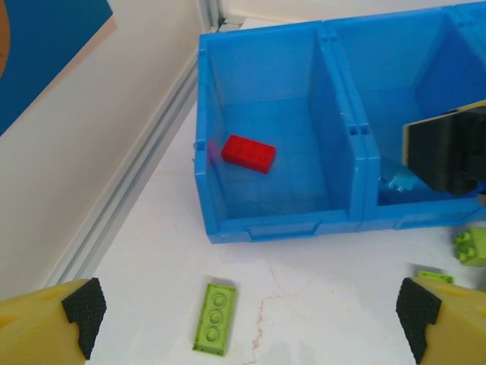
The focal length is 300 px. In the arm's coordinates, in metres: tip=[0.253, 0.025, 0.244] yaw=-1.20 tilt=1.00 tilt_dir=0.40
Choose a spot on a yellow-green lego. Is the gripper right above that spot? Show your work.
Yellow-green lego: pixel (214, 317)
Going straight down, the gripper lands at: (262, 342)
Offset right in the picture: about -0.048 m
Offset up in the picture: about 0.023 m
Picture right, in the arm's axes = (cos(yaw), sin(yaw)) = (cos(-1.20), sin(-1.20)) = (0.362, -0.932)
Picture up, in the arm's axes = (-sin(yaw), cos(yaw)) = (0.932, 0.362)
Move = offset right * picture right + offset up * picture up = -0.048 * (0.362, -0.932) + 0.023 * (0.932, 0.362) = (0.004, 0.053) m
Goal = tip + move = (0.253, 0.025) + (0.004, 0.053) = (0.257, 0.078) m
Length of the move = sqrt(0.004^2 + 0.053^2) = 0.053 m
Lined up (within 0.02 m)? 0.053 >= 0.02, so no
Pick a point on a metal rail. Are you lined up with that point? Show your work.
Metal rail: pixel (129, 198)
Going straight down, the gripper lands at: (262, 342)
Offset right in the picture: about -0.170 m
Offset up in the picture: about 0.171 m
Picture right, in the arm's axes = (cos(yaw), sin(yaw)) = (cos(-1.20), sin(-1.20)) = (0.362, -0.932)
Picture up, in the arm's axes = (-sin(yaw), cos(yaw)) = (0.932, 0.362)
Move = offset right * picture right + offset up * picture up = -0.170 * (0.362, -0.932) + 0.171 * (0.932, 0.362) = (0.098, 0.220) m
Goal = tip + move = (0.253, 0.025) + (0.098, 0.220) = (0.351, 0.245) m
Length of the move = sqrt(0.098^2 + 0.220^2) = 0.241 m
Lined up (within 0.02 m)? 0.241 >= 0.02, so no
